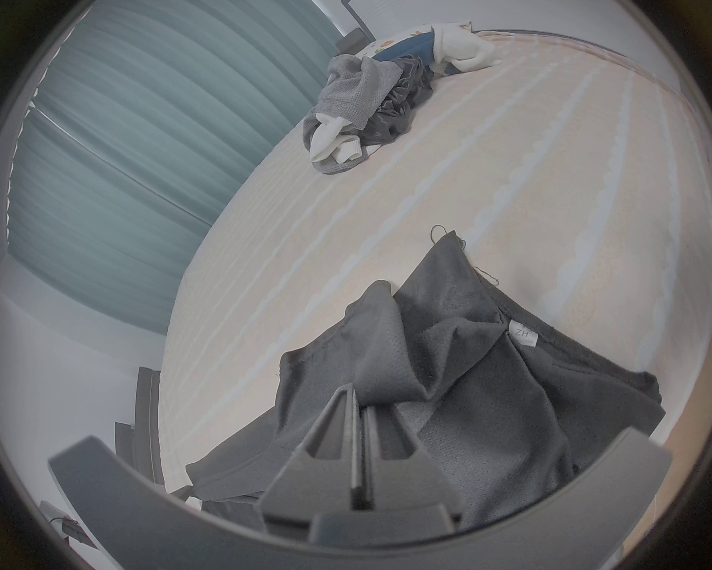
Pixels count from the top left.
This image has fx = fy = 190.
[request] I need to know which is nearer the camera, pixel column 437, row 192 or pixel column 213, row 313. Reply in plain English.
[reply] Pixel column 437, row 192 is the nearer one.
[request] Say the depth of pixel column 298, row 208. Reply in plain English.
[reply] 0.324 m.
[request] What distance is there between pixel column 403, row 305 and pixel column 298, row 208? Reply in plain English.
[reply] ~0.278 m
